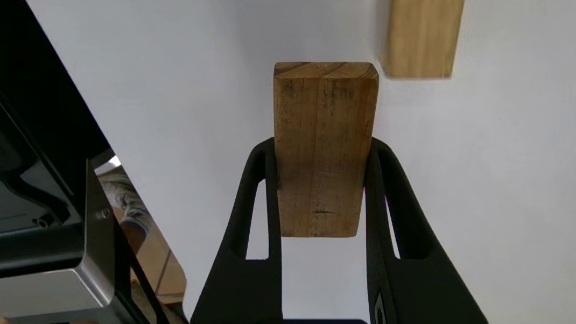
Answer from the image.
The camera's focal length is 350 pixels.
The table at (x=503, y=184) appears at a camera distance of 26 cm.
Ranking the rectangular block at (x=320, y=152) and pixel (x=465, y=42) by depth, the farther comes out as pixel (x=465, y=42).
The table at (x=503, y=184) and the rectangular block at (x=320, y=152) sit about 20 cm from each other.
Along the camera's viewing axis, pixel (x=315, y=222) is 14 cm out.
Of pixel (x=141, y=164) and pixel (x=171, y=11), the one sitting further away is pixel (x=141, y=164).
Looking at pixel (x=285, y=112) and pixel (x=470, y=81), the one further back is pixel (x=470, y=81).
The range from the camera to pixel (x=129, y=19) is 22 cm.
